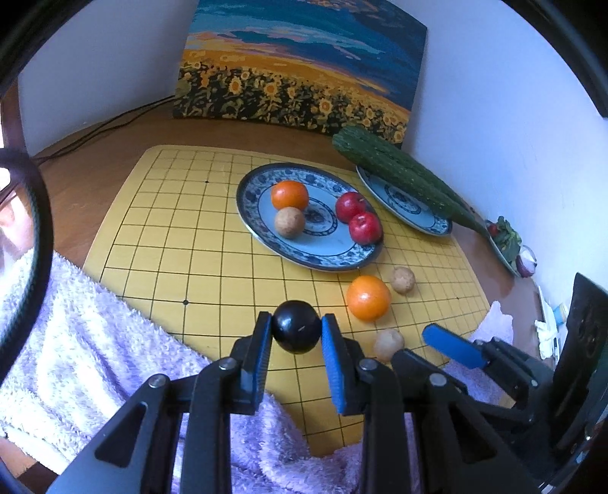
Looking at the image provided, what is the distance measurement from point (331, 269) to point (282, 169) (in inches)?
5.45

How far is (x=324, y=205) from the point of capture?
0.24 metres

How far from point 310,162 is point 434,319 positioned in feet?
0.83

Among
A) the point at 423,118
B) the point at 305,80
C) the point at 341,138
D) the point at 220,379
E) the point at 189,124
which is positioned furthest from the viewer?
the point at 423,118

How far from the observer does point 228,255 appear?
0.17 m

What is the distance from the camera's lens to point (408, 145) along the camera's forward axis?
1.715 ft

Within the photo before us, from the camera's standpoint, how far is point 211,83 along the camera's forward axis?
0.957 feet

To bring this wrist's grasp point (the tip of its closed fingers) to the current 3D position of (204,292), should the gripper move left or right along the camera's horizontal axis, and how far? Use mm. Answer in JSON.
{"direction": "left", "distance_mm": 61}

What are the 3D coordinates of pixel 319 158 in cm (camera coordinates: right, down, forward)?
(3.7, -15.2, 32.8)

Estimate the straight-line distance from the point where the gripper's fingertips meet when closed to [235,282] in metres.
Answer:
0.06

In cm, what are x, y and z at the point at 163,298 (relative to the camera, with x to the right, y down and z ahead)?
(-8.8, 2.7, 13.8)

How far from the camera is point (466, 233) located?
0.36m

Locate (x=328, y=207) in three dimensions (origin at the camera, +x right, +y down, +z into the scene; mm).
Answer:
(37, -55, 243)

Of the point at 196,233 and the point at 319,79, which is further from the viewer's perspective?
the point at 319,79

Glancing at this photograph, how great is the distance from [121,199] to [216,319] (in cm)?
15.5

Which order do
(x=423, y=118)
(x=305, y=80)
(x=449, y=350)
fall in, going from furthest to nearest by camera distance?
(x=423, y=118) → (x=305, y=80) → (x=449, y=350)

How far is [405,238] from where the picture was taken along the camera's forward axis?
265 millimetres

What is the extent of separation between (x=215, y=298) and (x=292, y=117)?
36.5cm

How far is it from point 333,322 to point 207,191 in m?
0.18

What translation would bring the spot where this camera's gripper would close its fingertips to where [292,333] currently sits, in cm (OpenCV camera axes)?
(-0.1, 0.2, -2.1)

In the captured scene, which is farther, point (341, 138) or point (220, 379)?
point (341, 138)

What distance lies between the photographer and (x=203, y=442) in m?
0.04

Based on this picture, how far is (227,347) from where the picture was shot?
0.13 meters

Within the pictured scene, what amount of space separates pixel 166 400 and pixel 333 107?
0.48m

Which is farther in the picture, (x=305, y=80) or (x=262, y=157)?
(x=305, y=80)

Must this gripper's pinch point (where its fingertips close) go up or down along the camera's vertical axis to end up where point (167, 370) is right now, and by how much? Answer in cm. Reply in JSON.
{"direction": "down", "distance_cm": 2.8}

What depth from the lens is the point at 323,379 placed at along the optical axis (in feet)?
0.45
